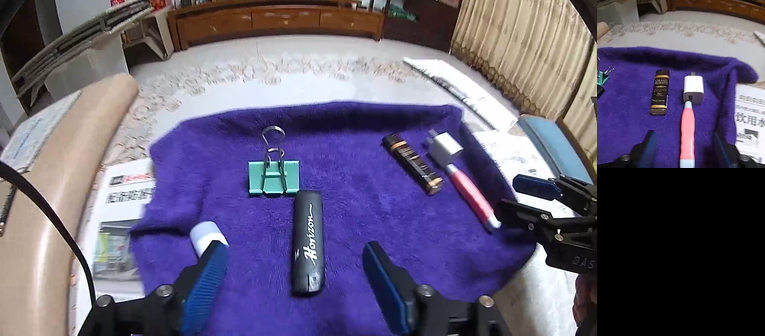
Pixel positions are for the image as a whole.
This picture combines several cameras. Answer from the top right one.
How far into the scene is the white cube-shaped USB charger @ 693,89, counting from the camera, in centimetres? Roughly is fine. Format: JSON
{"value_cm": 16}
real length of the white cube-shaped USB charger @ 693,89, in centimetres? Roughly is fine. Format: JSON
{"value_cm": 4}
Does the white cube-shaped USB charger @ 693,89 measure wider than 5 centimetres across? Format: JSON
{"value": false}
